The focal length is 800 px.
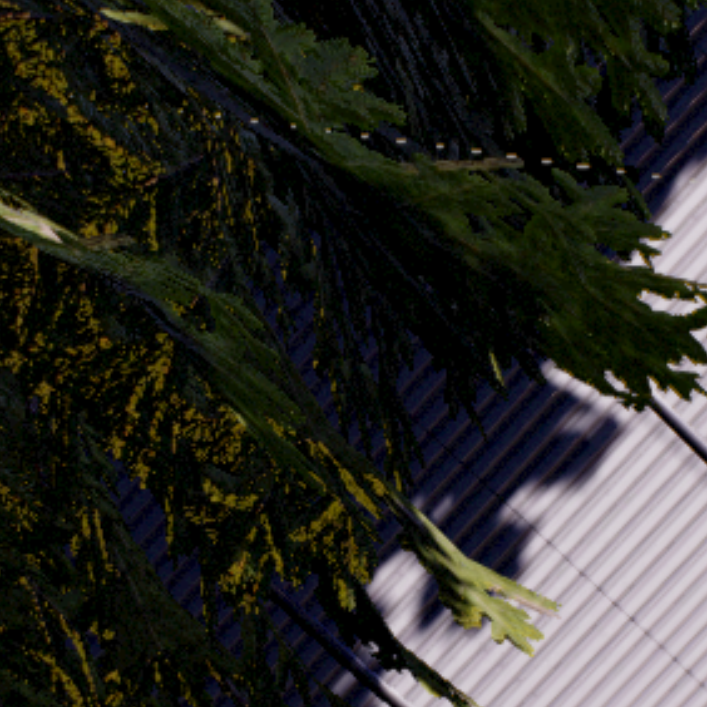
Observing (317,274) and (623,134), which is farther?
(623,134)

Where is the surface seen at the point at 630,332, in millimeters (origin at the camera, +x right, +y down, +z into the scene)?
(1184, -66, 3474)

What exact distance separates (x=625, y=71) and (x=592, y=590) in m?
4.49

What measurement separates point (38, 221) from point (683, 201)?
525cm

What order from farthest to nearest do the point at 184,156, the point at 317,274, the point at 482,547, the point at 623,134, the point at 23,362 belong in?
the point at 623,134 → the point at 482,547 → the point at 317,274 → the point at 184,156 → the point at 23,362

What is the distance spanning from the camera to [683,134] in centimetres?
649

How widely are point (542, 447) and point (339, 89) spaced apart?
460 centimetres

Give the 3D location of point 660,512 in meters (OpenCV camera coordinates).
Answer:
(2.43, 1.29, 6.21)

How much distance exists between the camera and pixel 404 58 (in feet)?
14.7

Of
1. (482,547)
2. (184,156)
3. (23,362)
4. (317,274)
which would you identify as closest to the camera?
(23,362)

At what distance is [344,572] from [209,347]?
6.55 feet

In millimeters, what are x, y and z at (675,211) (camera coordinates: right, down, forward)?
(2482, -1034, 6406)

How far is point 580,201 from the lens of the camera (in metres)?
2.59

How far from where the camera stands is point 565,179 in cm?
247

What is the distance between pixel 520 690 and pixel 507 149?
13.3ft

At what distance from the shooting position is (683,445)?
6.25 meters

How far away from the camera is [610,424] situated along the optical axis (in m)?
6.21

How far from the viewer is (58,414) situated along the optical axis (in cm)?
347

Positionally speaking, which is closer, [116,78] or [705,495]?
[116,78]

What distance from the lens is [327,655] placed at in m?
6.04

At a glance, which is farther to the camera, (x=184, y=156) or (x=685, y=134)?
(x=685, y=134)

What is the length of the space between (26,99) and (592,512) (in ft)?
15.6

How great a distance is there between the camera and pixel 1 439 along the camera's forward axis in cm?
366
